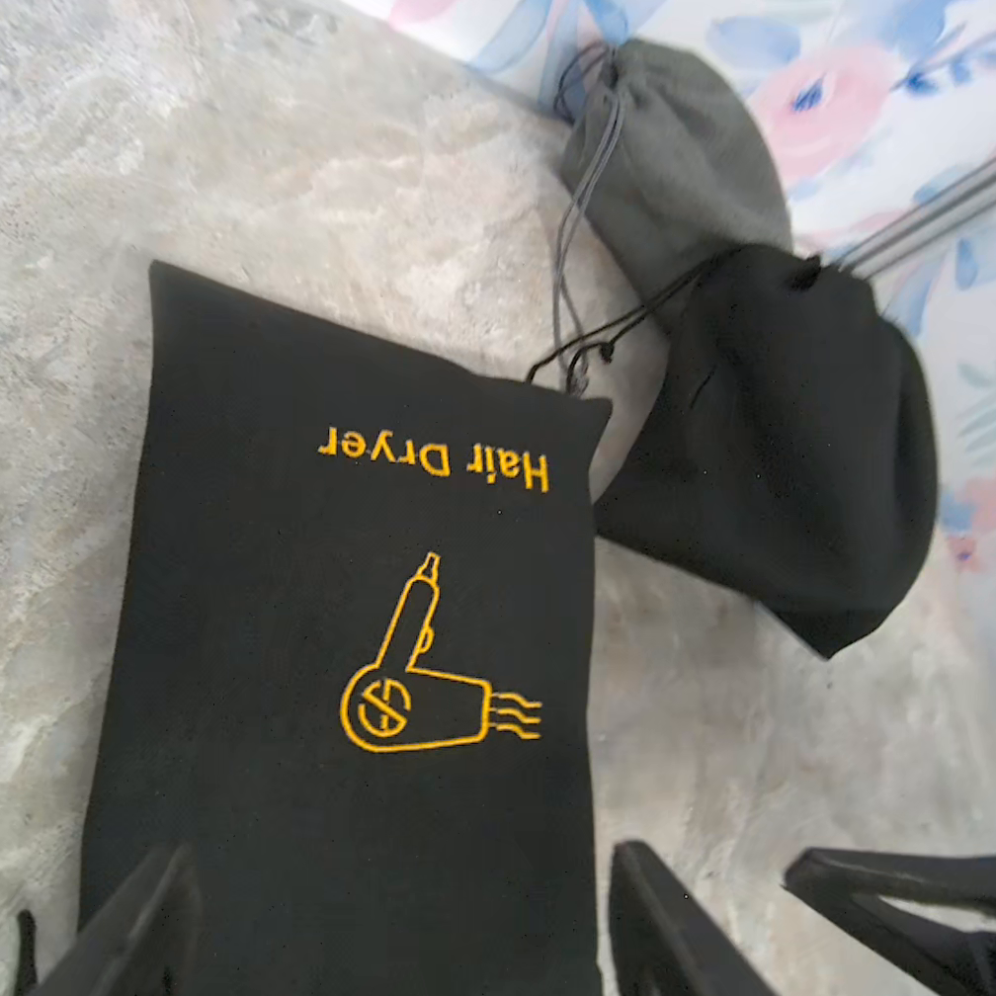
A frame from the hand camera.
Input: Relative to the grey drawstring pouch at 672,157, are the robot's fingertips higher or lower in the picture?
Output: In the picture, the robot's fingertips appear lower than the grey drawstring pouch at 672,157.
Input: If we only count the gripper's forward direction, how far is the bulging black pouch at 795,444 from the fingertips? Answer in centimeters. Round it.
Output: About 25 centimeters, forward only.
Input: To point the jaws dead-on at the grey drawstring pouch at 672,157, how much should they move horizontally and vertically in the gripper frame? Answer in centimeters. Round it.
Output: To line the gripper up with the grey drawstring pouch at 672,157 in its own frame, it should move 16 centimeters right and 8 centimeters up.
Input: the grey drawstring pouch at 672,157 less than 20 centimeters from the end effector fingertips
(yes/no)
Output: no
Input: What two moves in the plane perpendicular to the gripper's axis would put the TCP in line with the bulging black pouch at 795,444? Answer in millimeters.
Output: The alignment correction needed for the bulging black pouch at 795,444 in the gripper frame is 200 millimeters right and 44 millimeters down.
